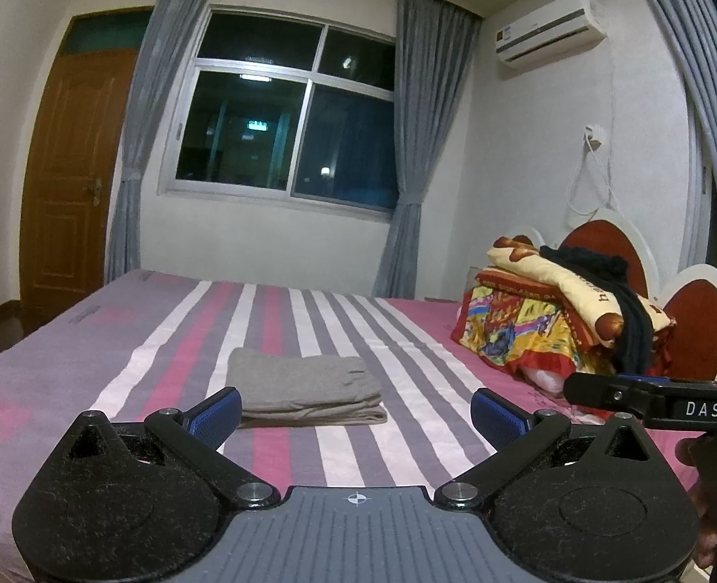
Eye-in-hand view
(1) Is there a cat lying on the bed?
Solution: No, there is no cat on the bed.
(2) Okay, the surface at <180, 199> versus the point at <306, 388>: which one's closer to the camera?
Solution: the point at <306, 388>
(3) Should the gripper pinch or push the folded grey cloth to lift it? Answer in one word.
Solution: Pinch
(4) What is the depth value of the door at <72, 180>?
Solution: 1.67 m
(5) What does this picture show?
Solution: A gripper is held in front of a bed in a bedroom, with a folded grey cloth on the bed and a pile of bedding near the headboard.
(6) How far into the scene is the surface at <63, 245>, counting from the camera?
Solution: 1.73 m
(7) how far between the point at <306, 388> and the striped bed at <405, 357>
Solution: 0.39 m
